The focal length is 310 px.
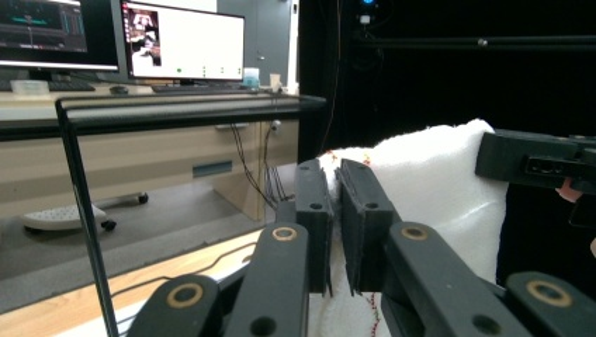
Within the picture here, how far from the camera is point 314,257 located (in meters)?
0.082

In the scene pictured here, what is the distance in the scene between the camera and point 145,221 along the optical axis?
1720 mm

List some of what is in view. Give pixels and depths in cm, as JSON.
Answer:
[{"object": "cloth", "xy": [422, 176], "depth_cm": 14.2}]

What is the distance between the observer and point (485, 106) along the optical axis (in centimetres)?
105.9

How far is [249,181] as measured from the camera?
1.749 meters

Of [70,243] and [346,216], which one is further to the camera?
[70,243]

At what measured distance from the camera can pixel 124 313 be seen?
36.6 centimetres

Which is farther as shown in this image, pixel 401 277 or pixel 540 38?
pixel 540 38

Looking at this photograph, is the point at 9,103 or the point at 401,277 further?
the point at 9,103

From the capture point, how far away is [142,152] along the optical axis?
1.322m

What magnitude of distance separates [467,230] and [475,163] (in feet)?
0.119

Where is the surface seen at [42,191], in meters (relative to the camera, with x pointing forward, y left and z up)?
(1.142, 0.965, -0.087)

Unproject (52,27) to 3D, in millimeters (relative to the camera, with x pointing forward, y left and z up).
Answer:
(1298, 1053, 607)

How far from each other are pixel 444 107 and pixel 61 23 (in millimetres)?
1648

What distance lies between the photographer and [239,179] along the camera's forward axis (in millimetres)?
1849

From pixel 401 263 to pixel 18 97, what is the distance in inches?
56.19

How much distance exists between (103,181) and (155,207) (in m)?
0.648

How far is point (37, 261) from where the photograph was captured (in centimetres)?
134.7
